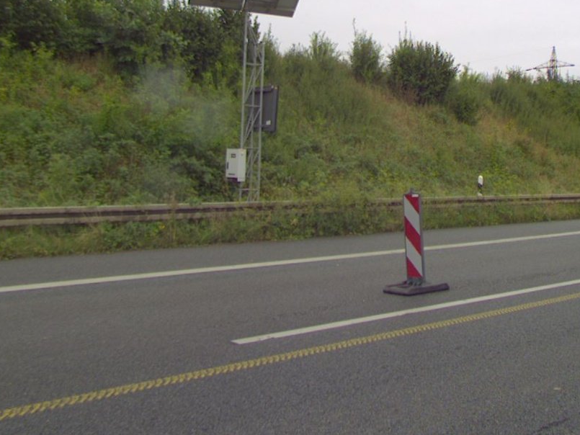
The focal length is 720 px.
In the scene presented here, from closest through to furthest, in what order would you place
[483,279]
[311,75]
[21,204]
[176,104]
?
[483,279]
[21,204]
[176,104]
[311,75]

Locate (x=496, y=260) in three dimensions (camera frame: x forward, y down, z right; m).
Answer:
(11.73, 0.67, 3.39)

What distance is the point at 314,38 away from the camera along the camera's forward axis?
31.6 meters

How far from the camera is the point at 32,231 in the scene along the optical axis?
12.2 metres

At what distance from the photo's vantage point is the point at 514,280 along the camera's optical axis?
9577 mm

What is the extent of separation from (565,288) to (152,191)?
10.8m

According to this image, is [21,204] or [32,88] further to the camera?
[32,88]

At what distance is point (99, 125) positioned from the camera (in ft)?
59.8

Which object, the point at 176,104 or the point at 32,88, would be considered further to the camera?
the point at 176,104

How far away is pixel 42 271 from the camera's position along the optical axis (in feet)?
33.5

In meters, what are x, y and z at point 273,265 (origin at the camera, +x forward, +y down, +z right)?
(10.93, 0.69, -0.25)

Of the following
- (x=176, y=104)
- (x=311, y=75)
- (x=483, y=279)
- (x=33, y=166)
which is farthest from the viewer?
(x=311, y=75)

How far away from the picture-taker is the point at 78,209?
12881mm

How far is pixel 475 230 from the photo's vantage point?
676 inches

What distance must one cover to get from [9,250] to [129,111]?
903cm

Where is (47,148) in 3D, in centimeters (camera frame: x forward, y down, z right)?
(1710, -161, -578)

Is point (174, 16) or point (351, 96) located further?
point (351, 96)

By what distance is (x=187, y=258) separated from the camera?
1156 cm

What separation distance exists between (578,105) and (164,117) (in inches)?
1192

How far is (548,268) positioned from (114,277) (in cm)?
636

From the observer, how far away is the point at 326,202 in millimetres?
15955

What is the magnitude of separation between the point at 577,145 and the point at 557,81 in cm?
796

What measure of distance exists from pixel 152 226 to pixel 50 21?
1130 centimetres
